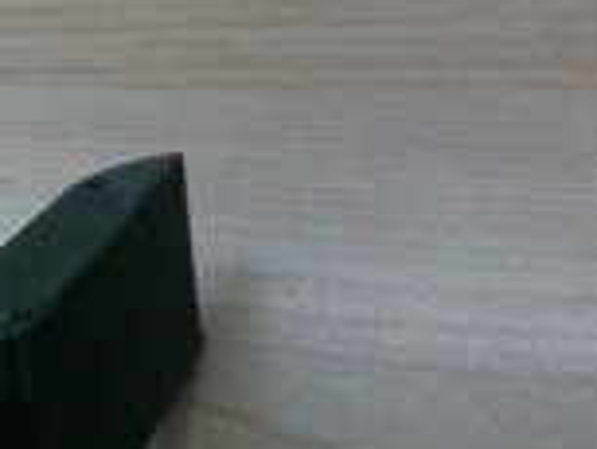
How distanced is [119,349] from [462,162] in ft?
0.178

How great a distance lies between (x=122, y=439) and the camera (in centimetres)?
7.9

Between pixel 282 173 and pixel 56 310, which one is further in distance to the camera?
pixel 282 173

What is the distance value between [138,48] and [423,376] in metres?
0.064

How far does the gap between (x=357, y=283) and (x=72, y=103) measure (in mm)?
49

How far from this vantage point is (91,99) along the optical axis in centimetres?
12.6

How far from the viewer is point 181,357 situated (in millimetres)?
103

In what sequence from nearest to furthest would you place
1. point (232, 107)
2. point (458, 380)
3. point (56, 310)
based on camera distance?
point (56, 310) < point (458, 380) < point (232, 107)

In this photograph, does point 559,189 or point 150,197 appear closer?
point 150,197

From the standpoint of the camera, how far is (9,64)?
0.427 feet

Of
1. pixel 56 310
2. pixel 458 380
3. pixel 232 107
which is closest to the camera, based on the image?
pixel 56 310

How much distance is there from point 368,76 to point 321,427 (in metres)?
0.049

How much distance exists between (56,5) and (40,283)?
7.6 cm

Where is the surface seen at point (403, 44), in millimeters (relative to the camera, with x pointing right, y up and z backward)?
(15, 26, -122)

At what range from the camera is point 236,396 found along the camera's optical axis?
105mm

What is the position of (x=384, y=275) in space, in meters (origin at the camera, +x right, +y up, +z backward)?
(0.011, -0.006, -0.108)

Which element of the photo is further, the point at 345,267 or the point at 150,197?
the point at 345,267

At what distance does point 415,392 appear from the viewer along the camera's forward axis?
10.2cm

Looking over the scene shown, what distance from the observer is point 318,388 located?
104 millimetres

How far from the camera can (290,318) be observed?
0.108 m

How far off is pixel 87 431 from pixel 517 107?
0.070 meters

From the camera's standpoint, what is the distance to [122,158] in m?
0.121

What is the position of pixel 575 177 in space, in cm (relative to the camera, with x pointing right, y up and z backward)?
(3.7, 0.6, -10.9)
